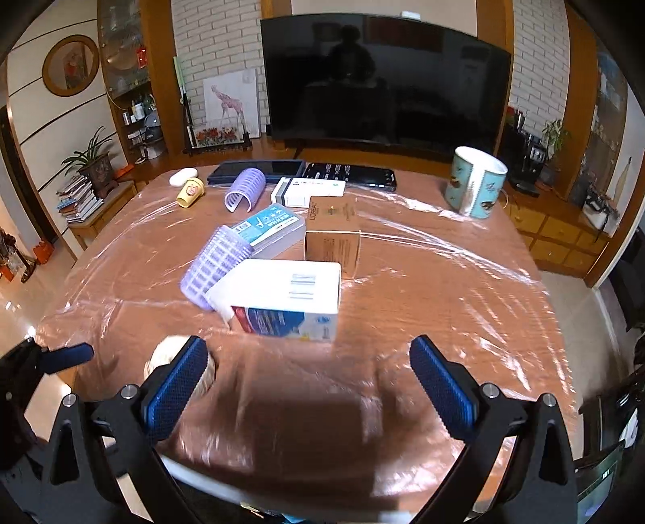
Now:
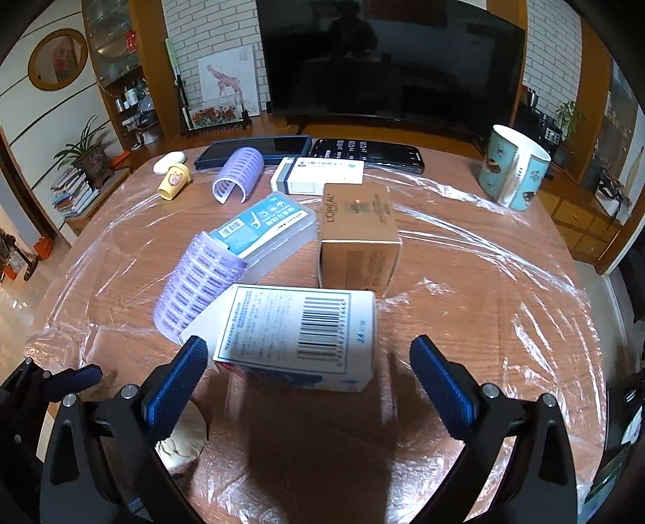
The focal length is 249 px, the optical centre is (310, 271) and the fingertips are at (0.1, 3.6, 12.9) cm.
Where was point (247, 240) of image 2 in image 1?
[254, 235]
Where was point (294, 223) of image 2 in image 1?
[289, 225]
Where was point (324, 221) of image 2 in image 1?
[308, 220]
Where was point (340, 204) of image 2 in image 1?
[320, 209]
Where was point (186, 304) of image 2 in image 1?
[208, 274]
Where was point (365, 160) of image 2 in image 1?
[347, 180]
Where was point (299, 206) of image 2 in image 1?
[292, 213]
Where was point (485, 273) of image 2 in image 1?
[439, 264]
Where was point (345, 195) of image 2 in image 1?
[325, 204]
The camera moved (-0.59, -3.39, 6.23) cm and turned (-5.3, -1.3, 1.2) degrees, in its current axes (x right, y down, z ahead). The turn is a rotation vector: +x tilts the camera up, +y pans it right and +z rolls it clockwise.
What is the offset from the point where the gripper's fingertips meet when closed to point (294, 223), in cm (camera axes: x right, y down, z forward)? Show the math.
Match in image 1: (289, 225)
Lens distortion: small
Without the rotation = (289, 225) rotated by (5.3, 1.3, -1.2) degrees = (293, 201)
Parallax in y = 201 - 223 = -22 px
Pixels from centre = 201 - 271 = -70 px
Depth = (focal length * move down - pixels from centre * move ahead) / parallax = (249 * (-3.39) - (-70) * 6.23) / (-22) = (-844.11 - (-436.1)) / (-22) = -408.01 / (-22) = 18.5 cm
Right of the camera = (x - centre x) * depth / focal length = (294 - 310) * 18.5 / 249 = -1.2 cm
Down from the camera = (y - centre y) * depth / focal length = (223 - 271) * 18.5 / 249 = -3.6 cm
Offset = (right, down, depth) - fingertips = (-1.2, -3.6, 18.5) - (0.1, 3.6, 12.9) = (-1.3, -7.2, 5.6) cm
Between the fingers? no
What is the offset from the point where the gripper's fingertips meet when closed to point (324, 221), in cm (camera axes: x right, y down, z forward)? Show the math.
Match in image 1: (308, 220)
Lens distortion: small
Without the rotation = (308, 220) rotated by (5.3, 1.3, -1.2) degrees = (312, 195)
Parallax in y = 195 - 221 = -26 px
Pixels from centre = 195 - 271 = -76 px
Depth = (focal length * move down - pixels from centre * move ahead) / parallax = (249 * (-3.39) - (-76) * 6.23) / (-26) = (-844.11 - (-473.48)) / (-26) = -370.63 / (-26) = 14.3 cm
Right of the camera = (x - centre x) * depth / focal length = (324 - 310) * 14.3 / 249 = 0.8 cm
Down from the camera = (y - centre y) * depth / focal length = (221 - 271) * 14.3 / 249 = -2.9 cm
Offset = (right, down, depth) - fingertips = (0.8, -2.9, 14.3) - (0.1, 3.6, 12.9) = (0.7, -6.5, 1.4) cm
Between the fingers? no
